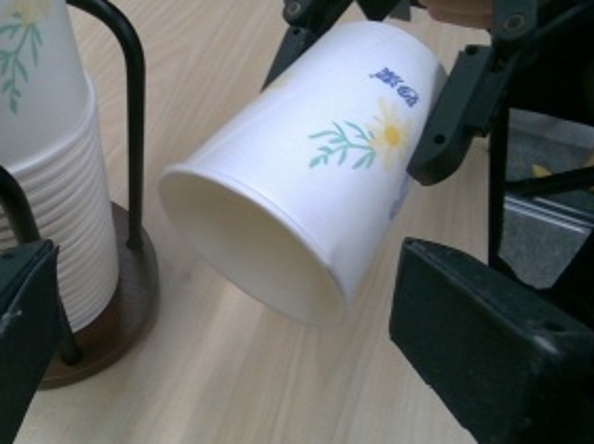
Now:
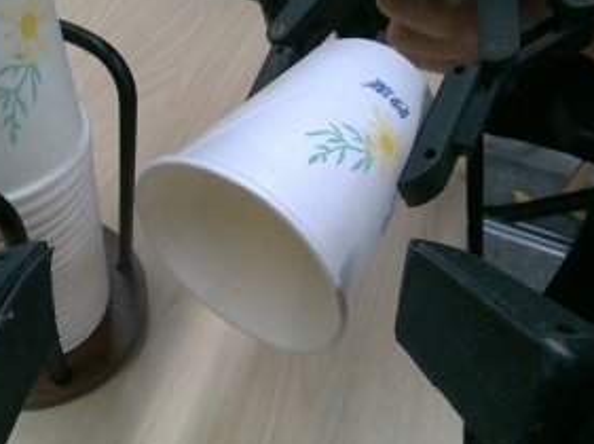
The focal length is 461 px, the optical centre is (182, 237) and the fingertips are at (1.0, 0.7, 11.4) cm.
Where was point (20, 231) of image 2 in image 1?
[24, 206]
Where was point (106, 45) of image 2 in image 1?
[113, 8]
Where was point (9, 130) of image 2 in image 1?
[9, 96]
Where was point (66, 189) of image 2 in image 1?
[72, 161]
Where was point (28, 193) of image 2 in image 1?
[32, 165]
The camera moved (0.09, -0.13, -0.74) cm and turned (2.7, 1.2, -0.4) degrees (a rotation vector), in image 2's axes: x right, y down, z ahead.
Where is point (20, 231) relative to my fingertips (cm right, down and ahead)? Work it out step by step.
Same point in image 1: (24, 206)
Lens distortion: small
With the camera's turn undone = (24, 206) rotated by (-2.7, -1.2, 0.4) degrees = (14, 226)
Shift in x = 14 - 20 = -6 px, too small to triangulate
Depth by eye: about 12.2 cm
Right of the camera = (x - centre x) * depth / focal length = (20 - 182) * 12.2 / 461 = -4.3 cm
Down from the camera = (y - centre y) * depth / focal length = (231 - 237) * 12.2 / 461 = -0.2 cm
From the fingertips = (right, down, depth) - fingertips = (-4.3, -0.2, 12.2) - (1.0, 0.7, 11.4) = (-5.3, -0.9, 0.8) cm
Would closing now pinch that exact spot? no
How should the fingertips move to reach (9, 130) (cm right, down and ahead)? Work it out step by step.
Same point in image 1: (9, 96)
Lens distortion: small
With the camera's turn undone = (9, 96) rotated by (-2.7, -1.2, 0.4) degrees = (1, 117)
Shift in y = 117 - 130 = -13 px
Pixels from centre = 117 - 237 = -120 px
Depth = (focal length * move down - pixels from centre * move ahead) / shift = (461 * (-0.13) - (-120) * (-0.74)) / (-13) = (-59.93 - 88.8) / (-13) = -148.73 / (-13) = 11.4 cm
Right of the camera = (x - centre x) * depth / focal length = (9 - 182) * 11.4 / 461 = -4.3 cm
Down from the camera = (y - centre y) * depth / focal length = (130 - 237) * 11.4 / 461 = -2.6 cm
From the fingertips = (right, down, depth) - fingertips = (-4.3, -2.6, 11.4) - (1.0, 0.7, 11.4) = (-5.3, -3.3, 0.0) cm
Would closing now pinch that exact spot? no
